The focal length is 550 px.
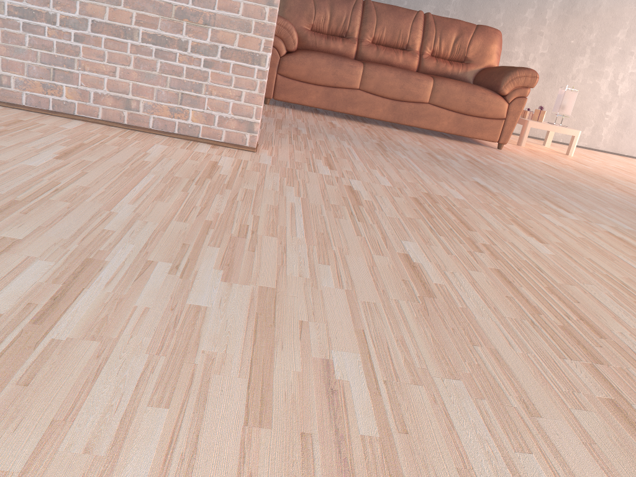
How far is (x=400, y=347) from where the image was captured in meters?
1.02

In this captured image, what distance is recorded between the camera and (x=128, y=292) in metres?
1.01

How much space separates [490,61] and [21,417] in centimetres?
498

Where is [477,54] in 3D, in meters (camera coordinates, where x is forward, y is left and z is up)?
(4.88, -1.42, 1.63)

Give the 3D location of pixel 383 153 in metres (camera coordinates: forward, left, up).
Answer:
(3.13, -0.37, 0.49)

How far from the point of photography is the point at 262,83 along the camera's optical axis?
2.35 metres

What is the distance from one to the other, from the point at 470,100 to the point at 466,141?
369mm

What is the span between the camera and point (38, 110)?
2.33 metres

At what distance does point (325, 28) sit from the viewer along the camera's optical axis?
4.75 metres

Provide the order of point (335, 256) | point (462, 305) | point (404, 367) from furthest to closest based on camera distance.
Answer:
1. point (335, 256)
2. point (462, 305)
3. point (404, 367)

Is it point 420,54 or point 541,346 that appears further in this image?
point 420,54

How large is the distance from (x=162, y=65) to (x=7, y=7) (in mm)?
628

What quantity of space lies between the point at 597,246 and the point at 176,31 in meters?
1.85

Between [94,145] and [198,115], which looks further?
[198,115]

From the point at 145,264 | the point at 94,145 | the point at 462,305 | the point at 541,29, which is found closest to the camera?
the point at 145,264

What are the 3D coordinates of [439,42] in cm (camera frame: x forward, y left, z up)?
(483, -107, 172)

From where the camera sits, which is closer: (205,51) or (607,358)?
(607,358)

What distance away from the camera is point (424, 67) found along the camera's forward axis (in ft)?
15.7

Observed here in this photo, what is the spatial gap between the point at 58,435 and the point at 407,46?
4714 mm

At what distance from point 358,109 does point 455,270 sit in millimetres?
3012

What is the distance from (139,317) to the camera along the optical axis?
3.07 ft

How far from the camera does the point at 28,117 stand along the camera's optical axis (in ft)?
7.25

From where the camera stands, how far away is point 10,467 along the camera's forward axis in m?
0.59
